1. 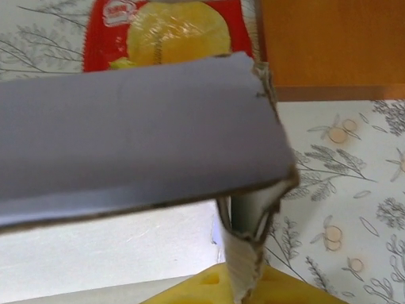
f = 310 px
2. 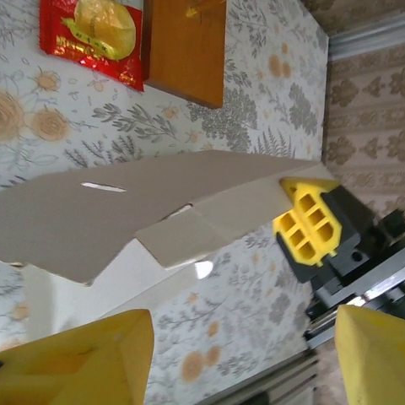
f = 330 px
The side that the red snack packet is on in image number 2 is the left.
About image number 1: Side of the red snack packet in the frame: left.
